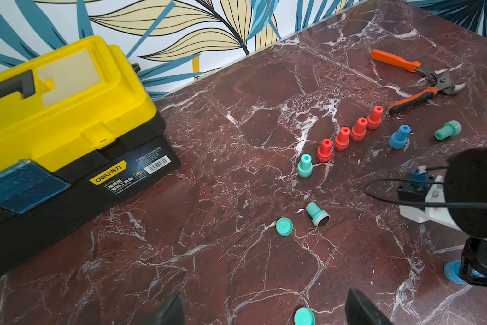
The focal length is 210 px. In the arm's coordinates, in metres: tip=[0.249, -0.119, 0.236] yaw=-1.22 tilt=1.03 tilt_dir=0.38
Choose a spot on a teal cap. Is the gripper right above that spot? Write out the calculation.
Teal cap: at (304, 316)
Spot straight below the gripper: (274, 313)
Error right in the picture ≈ 0.040 m
Error up in the picture ≈ -0.003 m
Picture right, in the arm's axes = (cos(yaw), sin(yaw)) = (cos(-1.22), sin(-1.22)) = (0.344, -0.939)
Picture up, in the arm's axes = (-sin(yaw), cos(yaw)) = (0.939, 0.344)
Move = error right × picture right + error up × picture up = 0.040 × (0.344, -0.939) + (-0.003) × (0.939, 0.344) = (0.011, -0.039) m
Target = tip + move = (0.249, -0.119) + (0.011, -0.039) = (0.260, -0.158) m
Distance to move = √(0.011² + (-0.039)²) = 0.041 m
Lined up (within 0.02 m)? 0.041 ≥ 0.02, so no
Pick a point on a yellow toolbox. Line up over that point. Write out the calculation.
Yellow toolbox: at (67, 145)
Spot straight below the gripper: (274, 313)
Error right in the picture ≈ -0.243 m
Error up in the picture ≈ 0.162 m
Picture right, in the arm's axes = (cos(yaw), sin(yaw)) = (cos(-1.22), sin(-1.22)) = (0.344, -0.939)
Picture up, in the arm's axes = (-sin(yaw), cos(yaw)) = (0.939, 0.344)
Move = error right × picture right + error up × picture up = -0.243 × (0.344, -0.939) + 0.162 × (0.939, 0.344) = (0.069, 0.284) m
Target = tip + move = (0.249, -0.119) + (0.069, 0.284) = (0.318, 0.165) m
Distance to move = √(0.069² + 0.284²) = 0.292 m
Lined up to begin with (within 0.02 m)? 0.292 ≥ 0.02, so no
